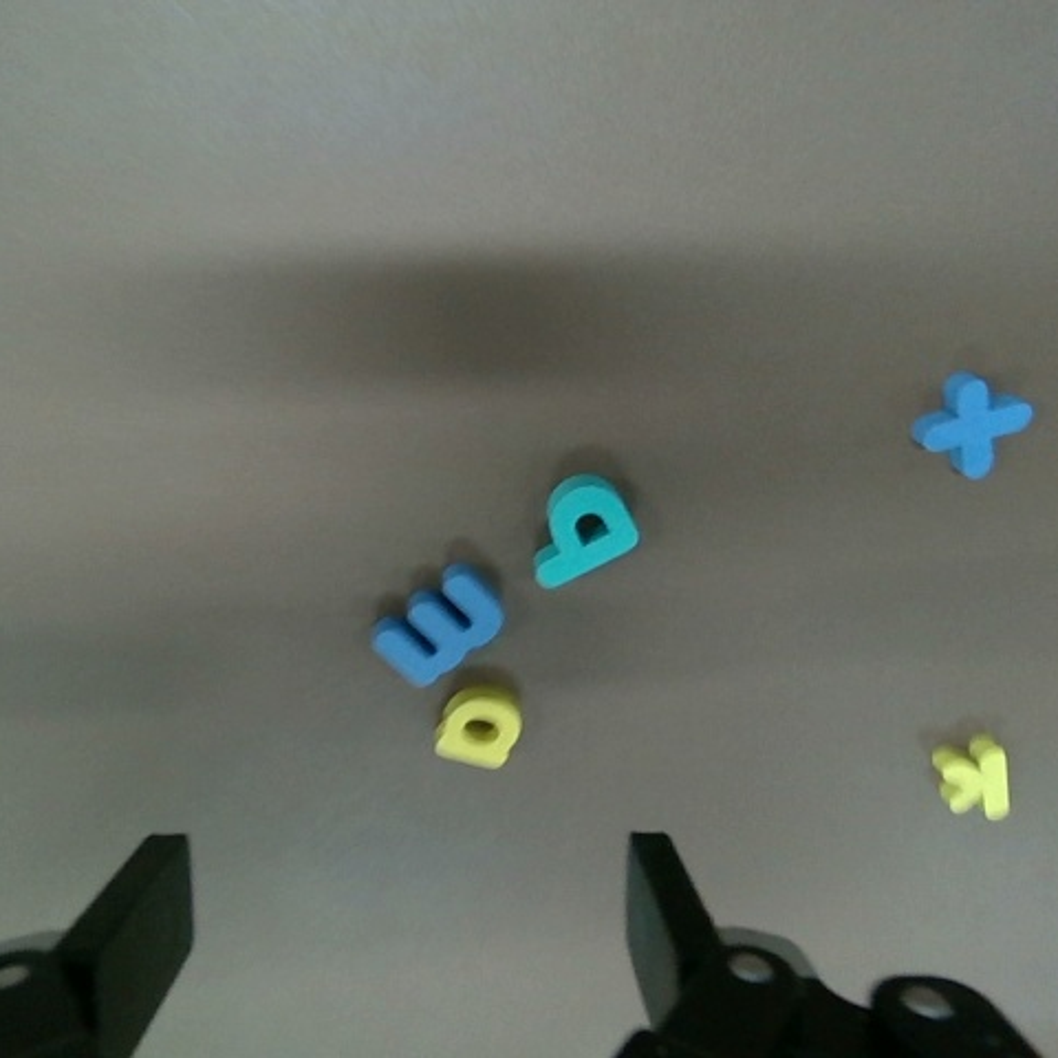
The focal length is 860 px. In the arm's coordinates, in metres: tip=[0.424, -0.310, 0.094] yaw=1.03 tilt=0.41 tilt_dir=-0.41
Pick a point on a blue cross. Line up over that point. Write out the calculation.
Blue cross: at (977, 417)
Spot straight below the gripper: (406, 595)
Offset right in the image ~ 0.158 m
Offset up in the image ~ 0.049 m
Image right, in the arm's axes = (cos(yaw), sin(yaw)) = (cos(1.03), sin(1.03)) = (0.515, 0.857)
Image up, in the arm's axes = (-sin(yaw), cos(yaw)) = (-0.857, 0.515)
Move = offset right * image right + offset up * image up = 0.158 * (0.515, 0.857) + 0.049 * (-0.857, 0.515) = (0.039, 0.161) m
Target = tip + move = (0.424, -0.310) + (0.039, 0.161) = (0.463, -0.149) m
Distance to move = sqrt(0.039**2 + 0.161**2) = 0.166 m
Already lined up (within 0.02 m)? 0.166 >= 0.02, so no
